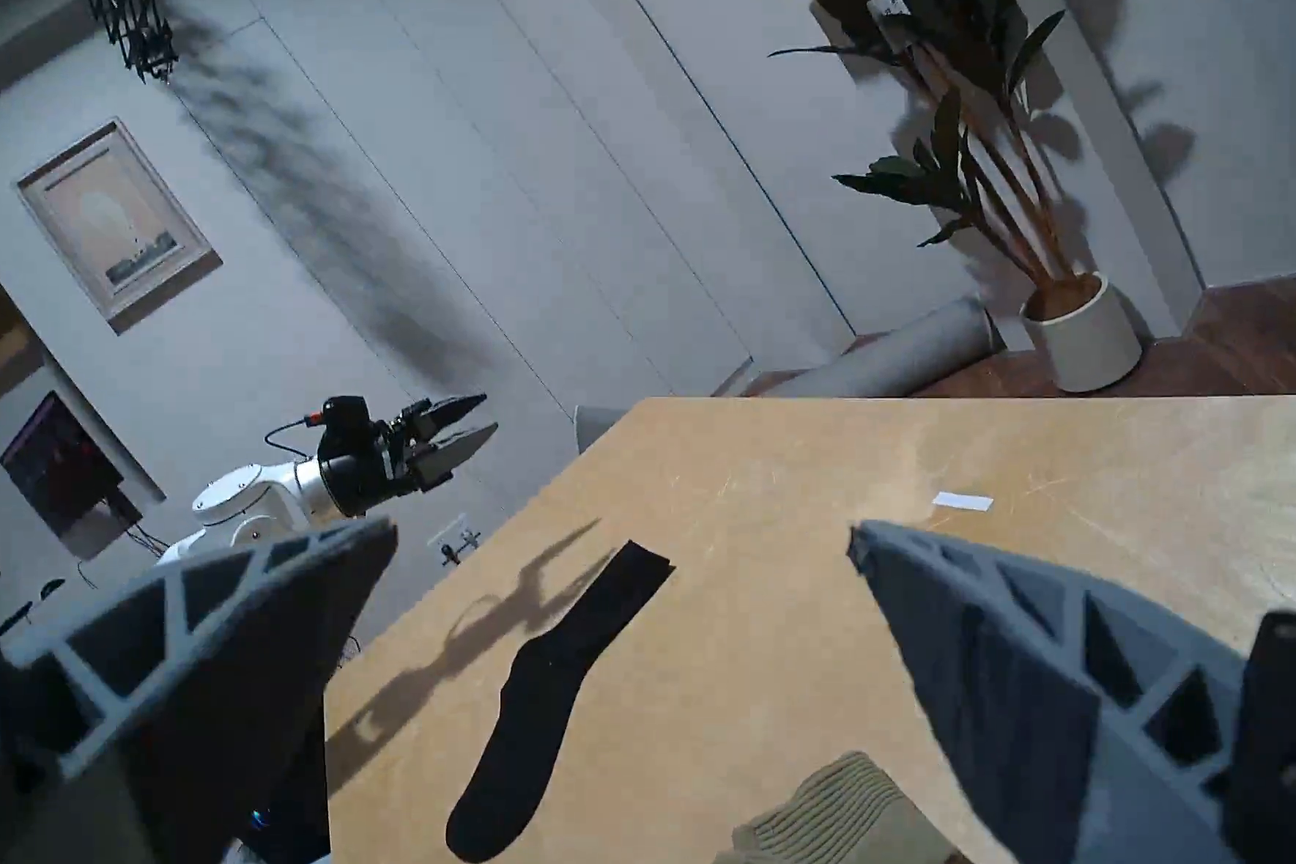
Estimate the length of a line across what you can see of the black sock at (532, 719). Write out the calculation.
True size ≈ 28.0 cm
Opposite edges: (455, 854), (634, 543)
Size in the image = √((634 − 455)² + (854 − 543)²) = 359 px
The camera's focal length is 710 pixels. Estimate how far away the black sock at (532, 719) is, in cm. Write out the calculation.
Distance from the camera = focal length × true size / size in the image = 710 × 28.0 / 359 = 55.4 cm
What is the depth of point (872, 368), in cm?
212.7
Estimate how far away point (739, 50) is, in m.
2.308
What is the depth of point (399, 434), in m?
0.687
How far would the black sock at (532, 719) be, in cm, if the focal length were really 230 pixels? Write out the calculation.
Distance from the camera = focal length × true size / size in the image = 230 × 28.0 / 359 = 17.9 cm
